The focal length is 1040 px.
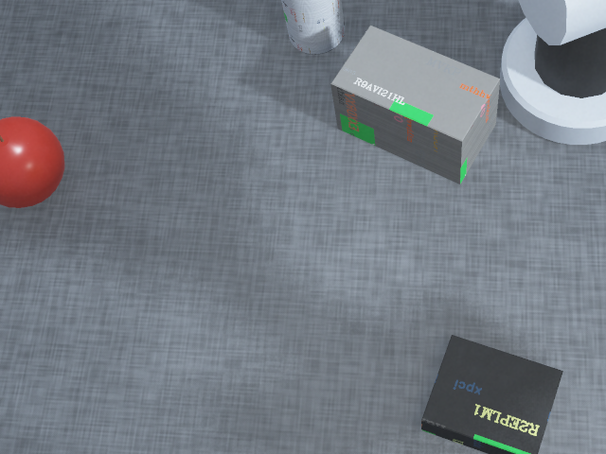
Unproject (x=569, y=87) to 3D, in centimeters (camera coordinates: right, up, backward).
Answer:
(22.3, 11.7, -86.9)

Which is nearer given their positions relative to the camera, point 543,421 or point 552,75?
point 543,421

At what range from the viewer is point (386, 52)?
87.4cm

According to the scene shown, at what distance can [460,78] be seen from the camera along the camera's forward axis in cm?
85.5

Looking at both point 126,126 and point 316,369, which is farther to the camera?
point 126,126

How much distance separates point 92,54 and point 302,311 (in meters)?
0.342

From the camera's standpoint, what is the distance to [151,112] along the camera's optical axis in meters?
0.963

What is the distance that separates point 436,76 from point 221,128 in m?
0.208

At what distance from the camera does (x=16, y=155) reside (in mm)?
873

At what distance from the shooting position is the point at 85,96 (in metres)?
0.980

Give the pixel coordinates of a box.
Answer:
(490, 399)

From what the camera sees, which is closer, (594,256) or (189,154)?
(594,256)

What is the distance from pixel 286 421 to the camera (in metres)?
0.819

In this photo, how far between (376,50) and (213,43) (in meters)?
0.187

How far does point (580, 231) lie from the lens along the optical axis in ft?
2.827

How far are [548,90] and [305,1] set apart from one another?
222 mm

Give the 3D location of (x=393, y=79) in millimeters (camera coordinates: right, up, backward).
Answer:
(75, 122, -861)

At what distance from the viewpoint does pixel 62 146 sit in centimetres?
95.8
